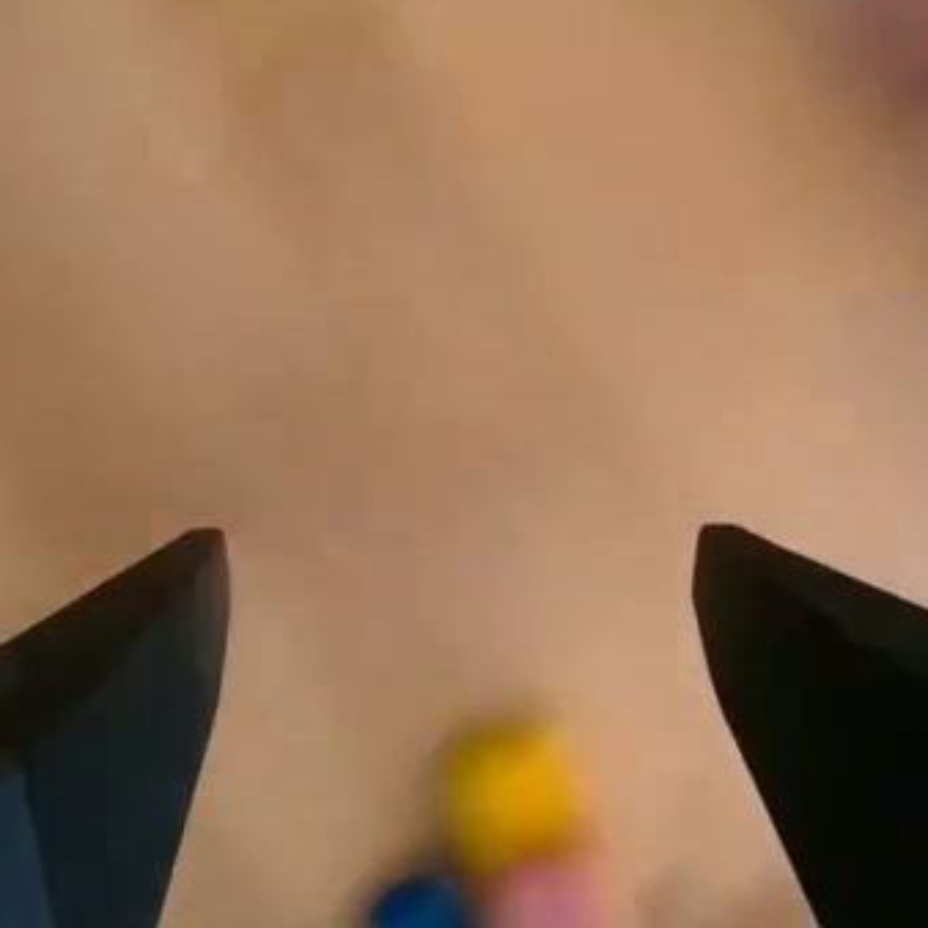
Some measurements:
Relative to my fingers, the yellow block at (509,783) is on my right.
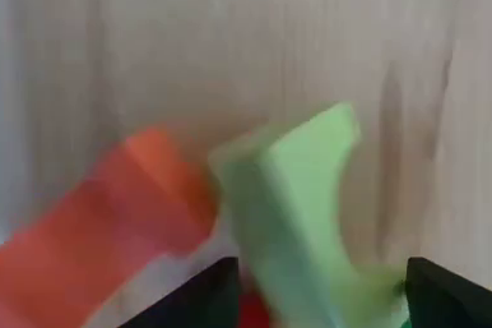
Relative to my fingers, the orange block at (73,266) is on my left.
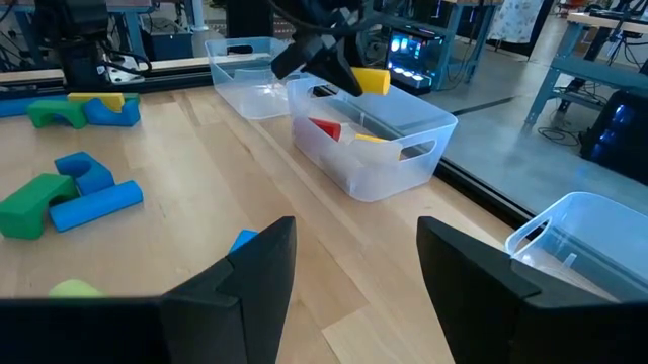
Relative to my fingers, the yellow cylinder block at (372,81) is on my right.
